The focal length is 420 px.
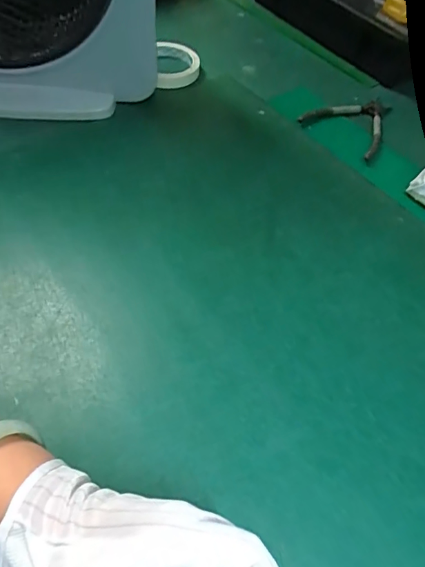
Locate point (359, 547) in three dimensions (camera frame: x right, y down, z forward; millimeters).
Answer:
(101, 181, 287)

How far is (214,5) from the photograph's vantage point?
0.703 m

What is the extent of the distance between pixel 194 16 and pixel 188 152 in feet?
1.189

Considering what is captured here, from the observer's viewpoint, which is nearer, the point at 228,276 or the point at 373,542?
the point at 373,542

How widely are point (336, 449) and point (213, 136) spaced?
37.9 centimetres

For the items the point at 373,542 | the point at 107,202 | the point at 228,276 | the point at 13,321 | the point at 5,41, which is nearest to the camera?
the point at 373,542

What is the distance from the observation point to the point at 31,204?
0.450 meters

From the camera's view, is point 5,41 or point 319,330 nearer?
point 319,330

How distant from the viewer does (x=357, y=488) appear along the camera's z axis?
30.9 cm

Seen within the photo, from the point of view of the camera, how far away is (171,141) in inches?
20.01

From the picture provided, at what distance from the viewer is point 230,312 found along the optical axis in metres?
0.382

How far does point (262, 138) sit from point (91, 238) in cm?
25.1

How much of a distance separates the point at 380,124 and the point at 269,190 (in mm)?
223

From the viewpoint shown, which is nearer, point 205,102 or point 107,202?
point 107,202

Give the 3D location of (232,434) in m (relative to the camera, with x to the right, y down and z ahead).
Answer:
(0.015, 0.117, 0.324)

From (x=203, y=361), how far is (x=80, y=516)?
15.9 cm

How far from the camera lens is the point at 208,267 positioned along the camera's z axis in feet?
1.337

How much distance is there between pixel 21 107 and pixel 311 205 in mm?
369

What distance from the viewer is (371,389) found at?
348 millimetres

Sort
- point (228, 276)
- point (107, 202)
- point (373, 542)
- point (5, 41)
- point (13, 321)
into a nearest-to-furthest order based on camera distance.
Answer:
point (373, 542) < point (13, 321) < point (228, 276) < point (107, 202) < point (5, 41)

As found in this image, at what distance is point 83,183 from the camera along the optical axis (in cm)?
46.7

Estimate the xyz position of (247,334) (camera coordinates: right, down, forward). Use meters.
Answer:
(0.031, 0.045, 0.371)

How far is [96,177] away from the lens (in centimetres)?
47.4
